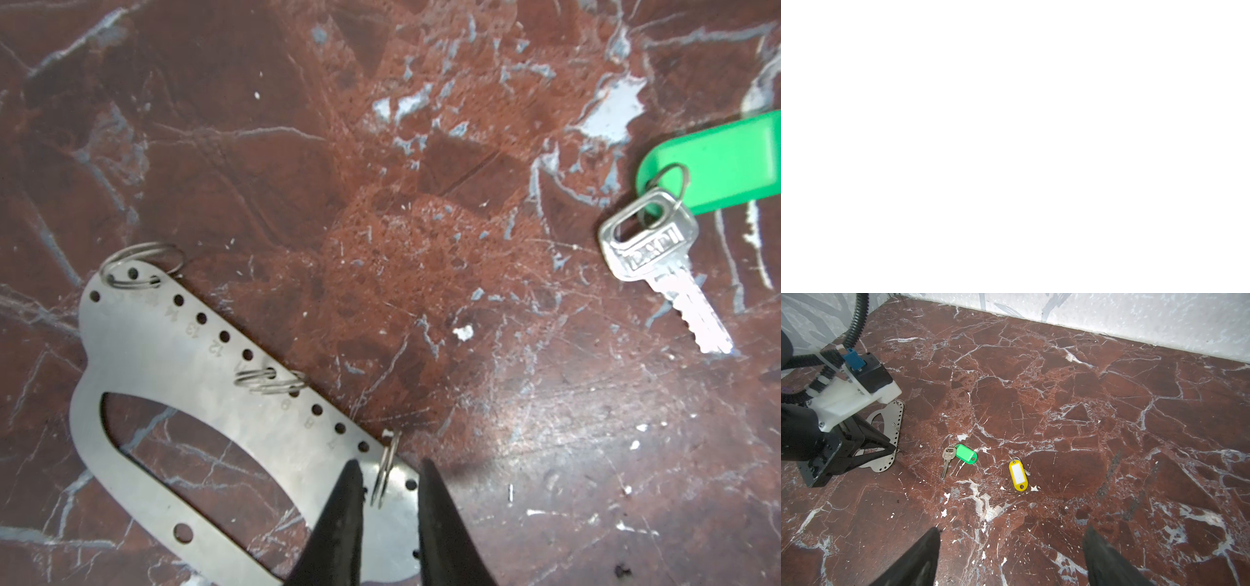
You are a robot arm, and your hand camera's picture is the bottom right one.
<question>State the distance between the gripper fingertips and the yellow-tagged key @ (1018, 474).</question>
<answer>17.3 centimeters</answer>
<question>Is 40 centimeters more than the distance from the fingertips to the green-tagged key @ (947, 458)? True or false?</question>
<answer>True</answer>
